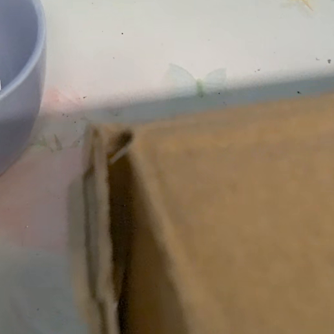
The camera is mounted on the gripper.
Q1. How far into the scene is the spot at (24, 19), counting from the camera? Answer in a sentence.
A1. The range from the camera to the spot at (24, 19) is 20.4 cm.

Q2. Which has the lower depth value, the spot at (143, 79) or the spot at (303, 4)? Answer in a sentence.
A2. Depth-wise, of the spot at (143, 79) and the spot at (303, 4), the nearer is the spot at (143, 79).

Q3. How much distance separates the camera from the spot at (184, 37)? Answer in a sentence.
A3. Relative to the camera, the spot at (184, 37) sits at a depth of 32.9 cm.

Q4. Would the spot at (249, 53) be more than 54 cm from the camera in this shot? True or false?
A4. false

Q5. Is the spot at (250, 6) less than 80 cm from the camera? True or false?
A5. true

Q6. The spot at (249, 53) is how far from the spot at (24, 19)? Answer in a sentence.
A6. Between the spot at (24, 19) and the spot at (249, 53), the distance is 18.0 cm.

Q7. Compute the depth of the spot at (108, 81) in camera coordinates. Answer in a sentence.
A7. In this image, the depth of the spot at (108, 81) is roughly 28.7 cm.

